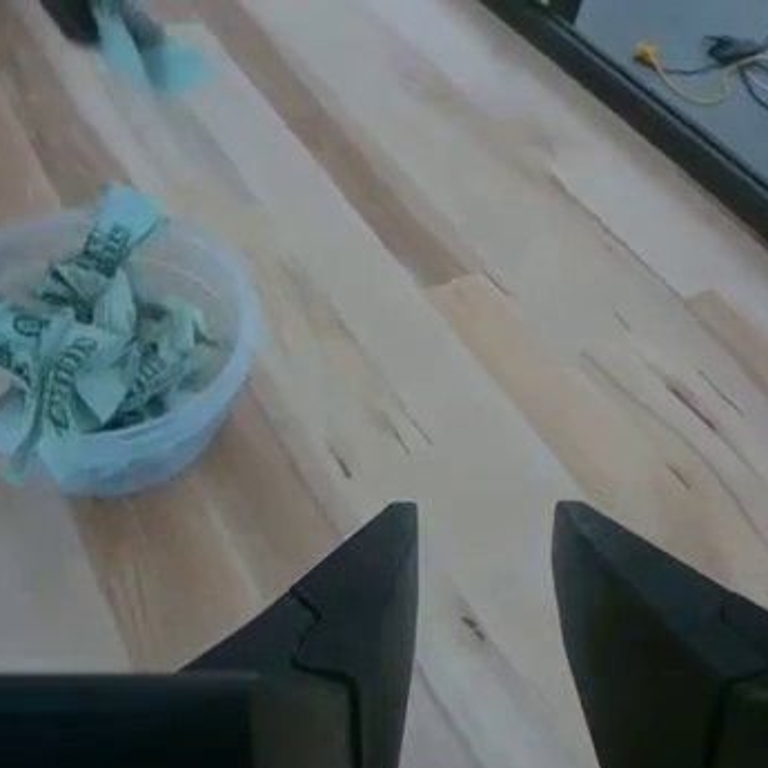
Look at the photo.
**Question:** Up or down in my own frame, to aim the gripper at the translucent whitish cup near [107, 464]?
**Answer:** down

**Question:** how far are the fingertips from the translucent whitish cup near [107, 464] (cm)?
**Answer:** 14.3

